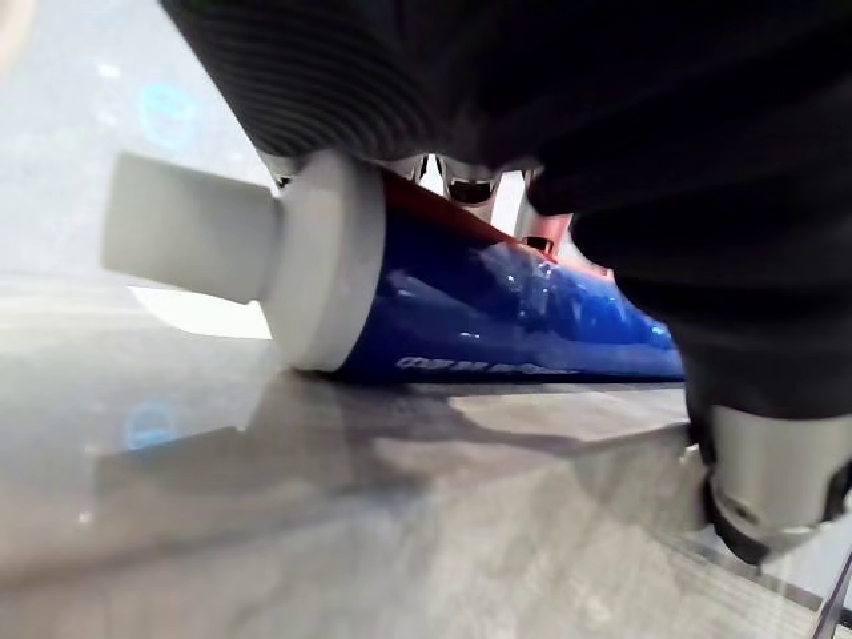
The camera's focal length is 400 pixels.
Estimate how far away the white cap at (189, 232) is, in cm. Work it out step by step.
Physical size ≈ 2.0 cm
Edges: (177, 285), (204, 173)
Size in the image = √((204 − 177)² + (285 − 173)²) = 115 px
Distance from the camera = focal length × physical size ÷ size in the image = 400 × 2.0 ÷ 115 = 7.0 cm
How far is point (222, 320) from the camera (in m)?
0.12
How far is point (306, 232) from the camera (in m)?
0.07
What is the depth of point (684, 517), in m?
0.07
